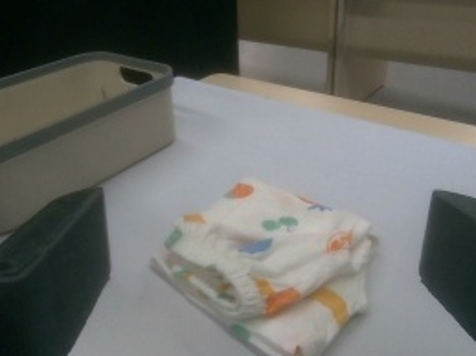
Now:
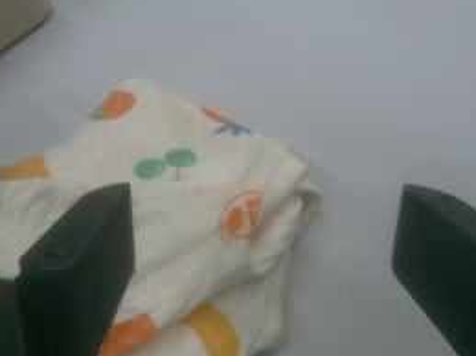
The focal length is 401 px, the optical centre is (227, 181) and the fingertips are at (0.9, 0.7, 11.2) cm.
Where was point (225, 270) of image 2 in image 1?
[337, 264]
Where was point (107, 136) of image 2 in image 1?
[239, 207]
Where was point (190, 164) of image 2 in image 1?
[295, 224]
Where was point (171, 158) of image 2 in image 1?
[283, 221]
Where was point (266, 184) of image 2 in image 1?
[352, 229]
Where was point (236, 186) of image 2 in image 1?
[331, 231]
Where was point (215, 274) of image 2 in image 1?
[331, 267]
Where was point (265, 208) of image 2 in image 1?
[354, 238]
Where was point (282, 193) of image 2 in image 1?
[361, 234]
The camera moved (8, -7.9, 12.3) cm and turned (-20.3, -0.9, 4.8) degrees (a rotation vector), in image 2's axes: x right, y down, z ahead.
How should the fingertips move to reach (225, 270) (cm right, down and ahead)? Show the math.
In image 1: (337, 264)
Lens distortion: small
With the camera's turn undone = (337, 264) rotated by (20.3, 0.9, -4.8) degrees = (344, 111)
Parallax in y = 111 − 270 = -159 px
Pixels from centre = 111 − 181 = -70 px
Depth = (focal length × move down − pixels from centre × move ahead) / parallax = (401 × (-7.9) − (-70) × 12.3) / (-159) = (-3167.9 − (-861)) / (-159) = -2306.9 / (-159) = 14.5 cm
Right of the camera = (x − centre x) × depth / focal length = (225 − 227) × 14.5 / 401 = -0.1 cm
Down from the camera = (y − centre y) × depth / focal length = (270 − 181) × 14.5 / 401 = 3.2 cm
From the fingertips = (right, down, depth) − fingertips = (-0.1, 3.2, 14.5) − (0.9, 0.7, 11.2) = (-1.0, 2.5, 3.3) cm
Would the fingertips close on that exact spot? no
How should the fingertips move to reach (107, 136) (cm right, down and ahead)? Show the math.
In image 1: (239, 207)
Lens distortion: small
With the camera's turn undone = (239, 207) rotated by (20.3, 0.9, -4.8) degrees = (242, 60)
Parallax in x = 242 − 107 = 135 px
Pixels from centre = 242 − 227 = 15 px
Depth = (focal length × move right − pixels from centre × move ahead) / parallax = (401 × 8 − 15 × 12.3) / 135 = (3208 − 184.5) / 135 = 3023.5 / 135 = 22.4 cm
Right of the camera = (x − centre x) × depth / focal length = (107 − 227) × 22.4 / 401 = -6.7 cm
Down from the camera = (y − centre y) × depth / focal length = (136 − 181) × 22.4 / 401 = -2.5 cm
From the fingertips = (right, down, depth) − fingertips = (-6.7, -2.5, 22.4) − (0.9, 0.7, 11.2) = (-7.6, -3.2, 11.2) cm
Would the fingertips close on that exact spot? no
